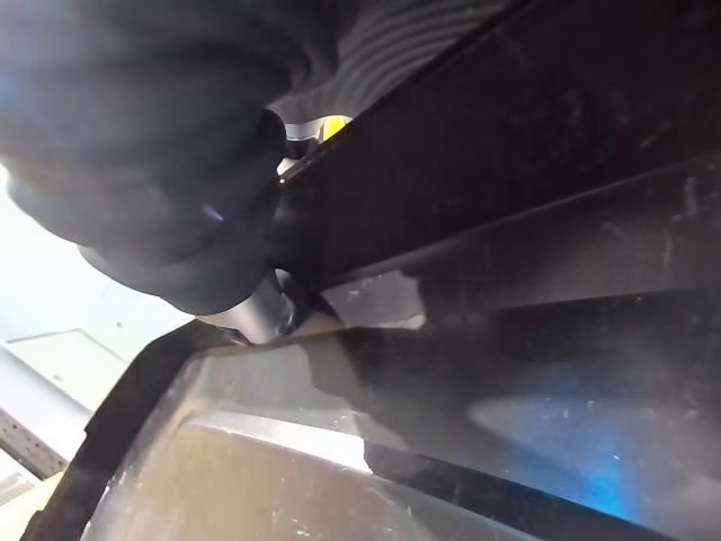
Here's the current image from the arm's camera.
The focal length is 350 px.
Q1. Let me know the depth of the spot at (498, 373). In centimeters, please. Just the number.
A1. 7.3

Q2. Which is farther out, the spot at (408, 60) or the spot at (193, 505)?
A2. spot at (193, 505)

Q3. Now determine: the spot at (194, 460) or the spot at (541, 493), which is farther from the camera?
A3. spot at (194, 460)

Q4. Give me the depth of the spot at (403, 43). In centimeters, please. Just the number.
A4. 8.2

Q5. What is the distance between the camera and the spot at (470, 269) in centimeters? Just the number.
A5. 8.3

